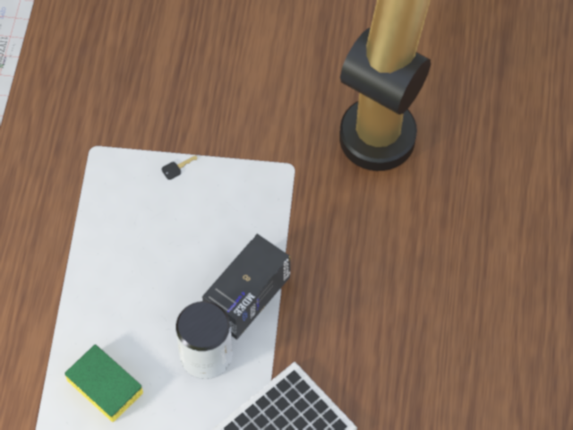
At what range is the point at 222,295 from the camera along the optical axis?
1996 millimetres

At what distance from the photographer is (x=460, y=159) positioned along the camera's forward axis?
7.160 feet

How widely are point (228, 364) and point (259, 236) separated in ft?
0.611

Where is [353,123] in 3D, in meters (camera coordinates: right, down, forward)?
(0.101, -0.139, 2.171)

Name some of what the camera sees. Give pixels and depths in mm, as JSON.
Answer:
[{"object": "key", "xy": [175, 167], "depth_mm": 2168}, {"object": "sponge", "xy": [104, 382], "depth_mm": 1981}]

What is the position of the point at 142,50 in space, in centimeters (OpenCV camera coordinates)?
(-22.8, -26.1, 227.2)

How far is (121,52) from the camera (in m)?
2.270

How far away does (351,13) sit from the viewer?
7.570 feet

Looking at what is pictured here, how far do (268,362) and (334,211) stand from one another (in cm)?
26.0

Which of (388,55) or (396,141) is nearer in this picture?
(388,55)

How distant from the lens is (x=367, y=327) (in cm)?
205.3

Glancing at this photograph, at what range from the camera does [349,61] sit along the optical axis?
2.002 meters

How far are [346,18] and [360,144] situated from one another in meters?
0.259

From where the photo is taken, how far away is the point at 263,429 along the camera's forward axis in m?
1.962

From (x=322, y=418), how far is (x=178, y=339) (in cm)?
22.9

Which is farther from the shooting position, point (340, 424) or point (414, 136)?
point (414, 136)

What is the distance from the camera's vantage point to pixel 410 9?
188.9 centimetres
